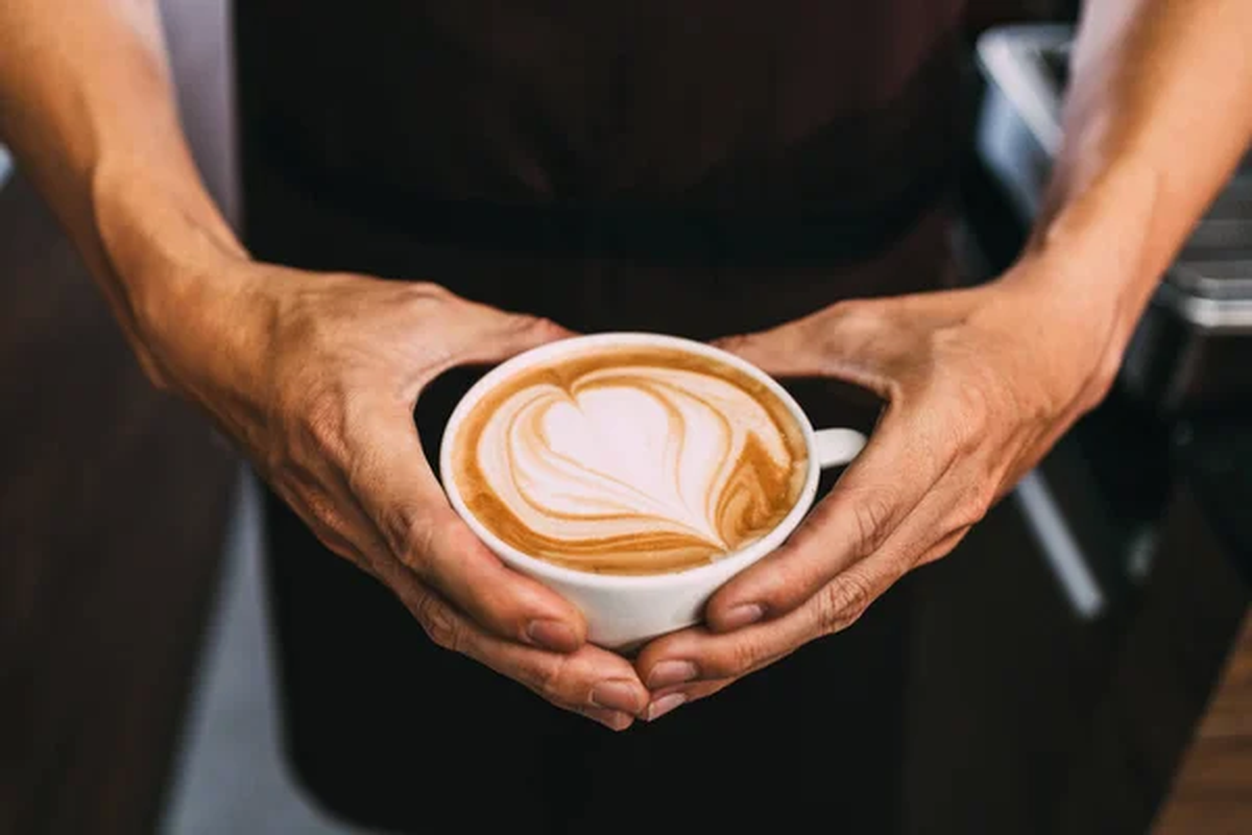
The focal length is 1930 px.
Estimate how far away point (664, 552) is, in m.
0.53
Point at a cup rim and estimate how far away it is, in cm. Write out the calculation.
Location: (622, 579)
Edges: (443, 445), (814, 487)
Apparent size = sqrt((814 - 443)^2 + (487 - 445)^2) = 373 px
Real size ≈ 10.1 cm
Distance = focal length * real size / apparent size = 1930 * 10.1 / 373 = 52.3 cm
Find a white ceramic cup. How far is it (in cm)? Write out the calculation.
Location: (645, 593)
Edges: (466, 518), (858, 451)
Apparent size = sqrt((858 - 466)^2 + (518 - 451)^2) = 398 px
Real size ≈ 10.7 cm
Distance = focal length * real size / apparent size = 1930 * 10.7 / 398 = 51.9 cm
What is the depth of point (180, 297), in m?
0.60
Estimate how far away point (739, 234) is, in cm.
67.9
